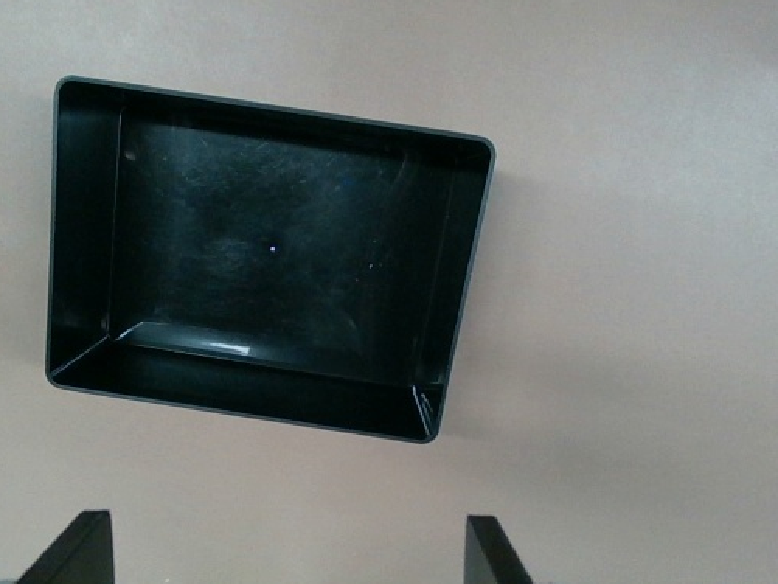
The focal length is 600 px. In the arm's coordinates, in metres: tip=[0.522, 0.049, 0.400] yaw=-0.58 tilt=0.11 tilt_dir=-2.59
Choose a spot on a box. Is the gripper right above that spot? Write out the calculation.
Box: at (83, 247)
Where the gripper would land: (338, 284)
Offset right in the image: about -0.212 m
Offset up in the image: about 0.041 m
Image right, in the arm's axes = (cos(yaw), sin(yaw)) = (cos(-0.58), sin(-0.58)) = (0.836, -0.548)
Image up, in the arm's axes = (-sin(yaw), cos(yaw)) = (0.548, 0.836)
Move = offset right * image right + offset up * image up = -0.212 * (0.836, -0.548) + 0.041 * (0.548, 0.836) = (-0.155, 0.150) m
Goal = tip + move = (0.522, 0.049) + (-0.155, 0.150) = (0.367, 0.199) m
Distance to move = sqrt((-0.155)^2 + 0.150^2) = 0.216 m
Lined up (within 0.02 m)? 0.216 >= 0.02, so no
